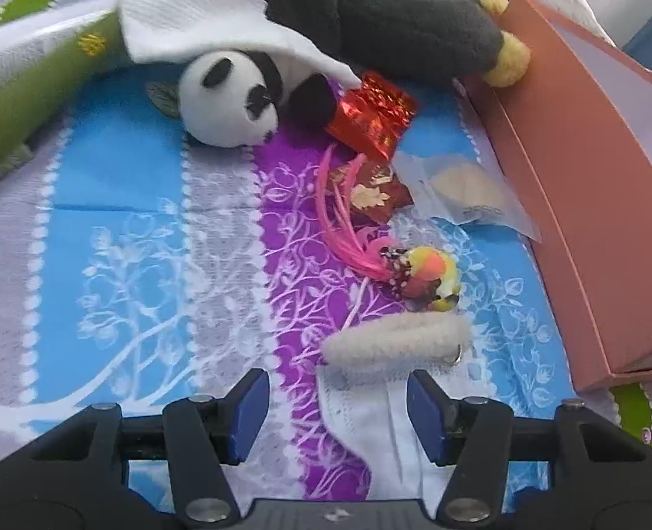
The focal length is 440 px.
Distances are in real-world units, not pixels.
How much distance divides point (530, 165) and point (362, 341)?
0.220 metres

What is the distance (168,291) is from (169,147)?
0.095 metres

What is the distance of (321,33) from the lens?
1.026 ft

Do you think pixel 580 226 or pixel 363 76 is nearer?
pixel 580 226

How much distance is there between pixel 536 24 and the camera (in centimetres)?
31.1

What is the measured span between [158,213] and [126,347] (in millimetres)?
76

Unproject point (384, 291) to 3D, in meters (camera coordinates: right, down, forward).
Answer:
(0.032, 0.015, 0.243)

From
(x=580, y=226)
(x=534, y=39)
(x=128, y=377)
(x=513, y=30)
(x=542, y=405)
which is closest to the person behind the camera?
(x=128, y=377)

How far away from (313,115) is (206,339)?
163mm

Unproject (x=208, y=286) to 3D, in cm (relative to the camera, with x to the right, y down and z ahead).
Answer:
(-5.9, 1.0, 21.6)

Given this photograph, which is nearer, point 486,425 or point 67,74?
point 486,425

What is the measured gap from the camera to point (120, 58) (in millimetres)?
228

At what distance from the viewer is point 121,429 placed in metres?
0.083

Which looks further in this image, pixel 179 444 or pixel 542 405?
pixel 542 405

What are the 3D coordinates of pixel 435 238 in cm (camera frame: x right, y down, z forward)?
(6.9, -1.7, 27.0)

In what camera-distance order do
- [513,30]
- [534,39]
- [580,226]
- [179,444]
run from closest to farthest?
[179,444] → [580,226] → [534,39] → [513,30]

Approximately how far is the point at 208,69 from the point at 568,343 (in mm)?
282

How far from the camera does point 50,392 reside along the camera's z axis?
0.520ft

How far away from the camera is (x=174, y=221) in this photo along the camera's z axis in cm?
22.4

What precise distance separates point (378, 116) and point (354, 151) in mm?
48

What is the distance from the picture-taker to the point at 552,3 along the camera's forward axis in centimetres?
62.5

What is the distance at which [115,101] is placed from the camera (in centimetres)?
25.1

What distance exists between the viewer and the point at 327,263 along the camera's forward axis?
0.788ft
